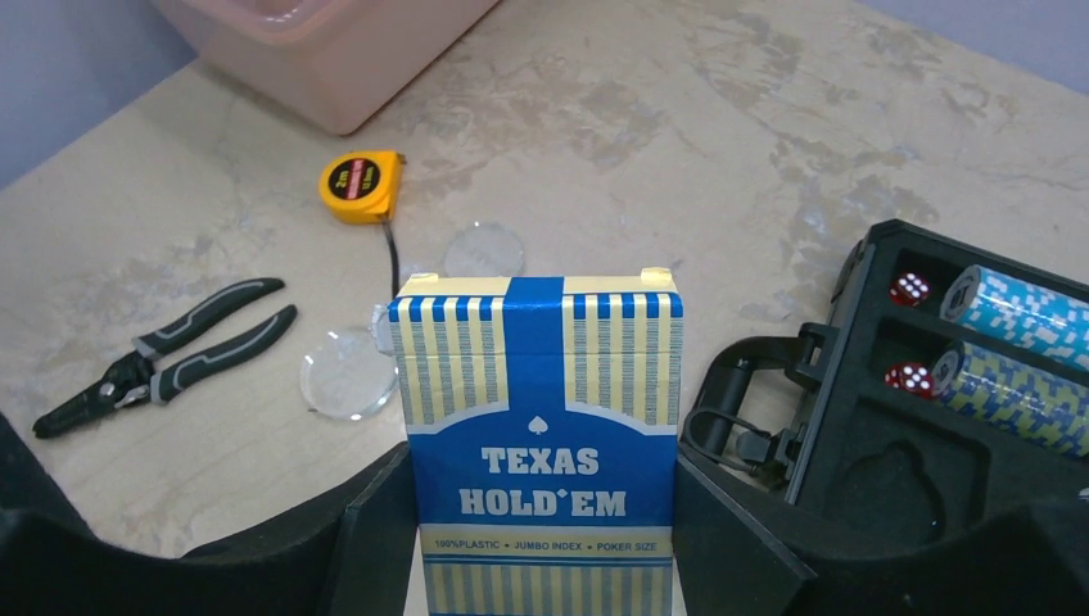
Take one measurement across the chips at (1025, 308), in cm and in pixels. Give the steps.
Physical span ≈ 3.5 cm
Opposite edges: (1012, 344), (1034, 284)
Apparent span = √((1034 - 1012)² + (344 - 284)²) = 64 px
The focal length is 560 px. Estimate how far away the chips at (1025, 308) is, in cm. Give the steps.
Depth = focal length × physical span / apparent span = 560 × 3.5 / 64 = 30.6 cm
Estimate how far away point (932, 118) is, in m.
0.442
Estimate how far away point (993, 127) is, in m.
0.435
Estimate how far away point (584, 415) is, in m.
0.121
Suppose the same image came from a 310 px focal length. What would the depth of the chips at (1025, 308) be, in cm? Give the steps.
Depth = focal length × physical span / apparent span = 310 × 3.5 / 64 = 17.0 cm
